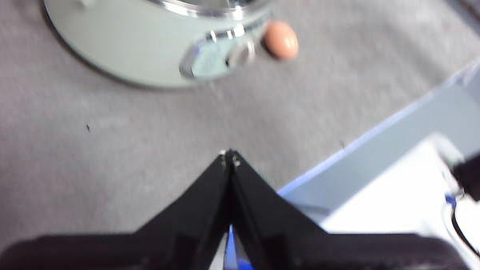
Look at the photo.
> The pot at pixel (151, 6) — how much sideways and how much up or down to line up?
Left by 64 mm, up by 31 mm.
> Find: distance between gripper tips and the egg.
400 mm.
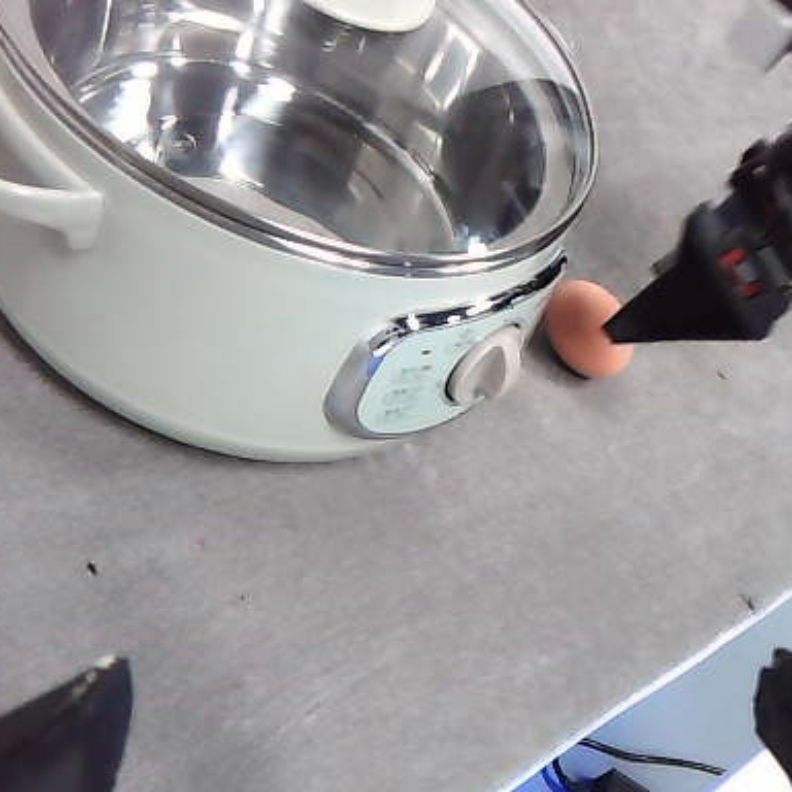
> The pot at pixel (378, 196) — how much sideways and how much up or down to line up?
Left by 35 mm, up by 49 mm.
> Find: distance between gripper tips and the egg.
400 mm.
